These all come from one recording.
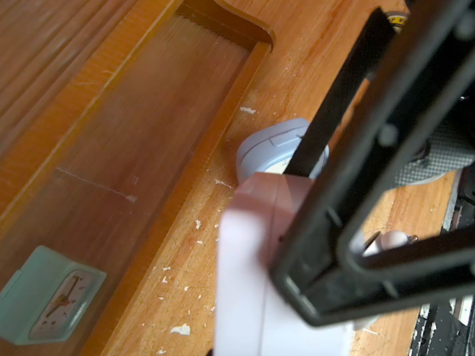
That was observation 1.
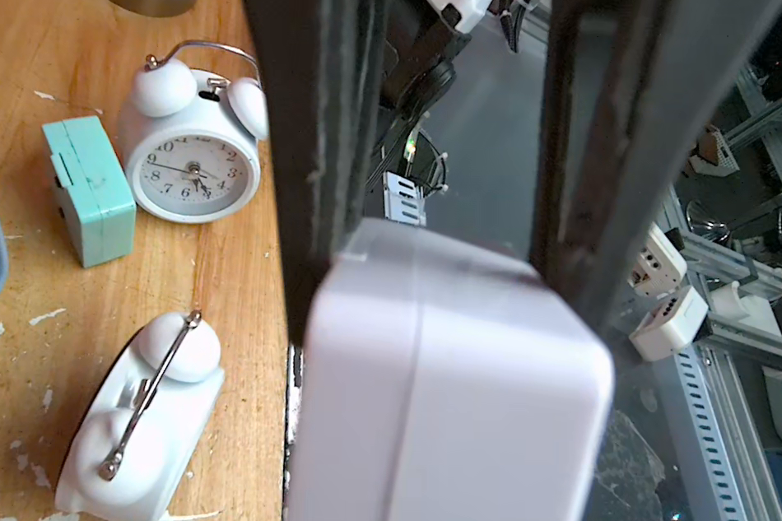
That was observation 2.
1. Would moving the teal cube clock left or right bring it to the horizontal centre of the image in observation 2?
right
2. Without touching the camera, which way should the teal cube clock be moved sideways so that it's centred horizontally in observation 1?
right
